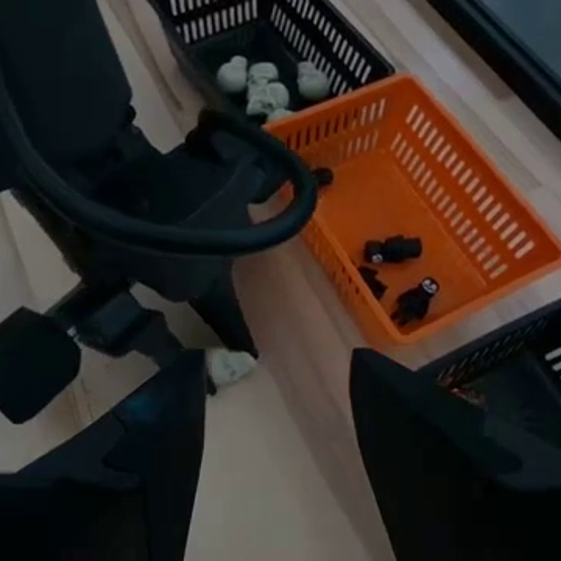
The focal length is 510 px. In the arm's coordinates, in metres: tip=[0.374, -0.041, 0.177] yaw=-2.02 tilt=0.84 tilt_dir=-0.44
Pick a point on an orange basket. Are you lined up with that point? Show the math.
Orange basket: pixel (418, 186)
Going straight down, the gripper lands at: (248, 476)
Gap right in the image ~ 0.120 m
Gap up in the image ~ 0.187 m
Image right, in the arm's axes = (cos(yaw), sin(yaw)) = (cos(-2.02), sin(-2.02)) = (-0.434, -0.901)
Image up, in the arm's axes = (-sin(yaw), cos(yaw)) = (0.901, -0.434)
Move = gap right * image right + gap up * image up = 0.120 * (-0.434, -0.901) + 0.187 * (0.901, -0.434) = (0.116, -0.189) m
Goal = tip + move = (0.374, -0.041) + (0.116, -0.189) = (0.490, -0.230) m
Length of the move = sqrt(0.116**2 + (-0.189)**2) = 0.222 m
Lined up (within 0.02 m)? 0.222 >= 0.02, so no
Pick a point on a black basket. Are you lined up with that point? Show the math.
Black basket: pixel (557, 373)
Going straight down, the gripper lands at: (248, 476)
Gap right in the image ~ 0.179 m
Gap up in the image ~ 0.055 m
Image right, in the arm's axes = (cos(yaw), sin(yaw)) = (cos(-2.02), sin(-2.02)) = (-0.434, -0.901)
Image up, in the arm's axes = (-sin(yaw), cos(yaw)) = (0.901, -0.434)
Move = gap right * image right + gap up * image up = 0.179 * (-0.434, -0.901) + 0.055 * (0.901, -0.434) = (-0.028, -0.185) m
Goal = tip + move = (0.374, -0.041) + (-0.028, -0.185) = (0.346, -0.226) m
Length of the move = sqrt((-0.028)**2 + (-0.185)**2) = 0.187 m
Lined up (within 0.02 m)? 0.187 >= 0.02, so no
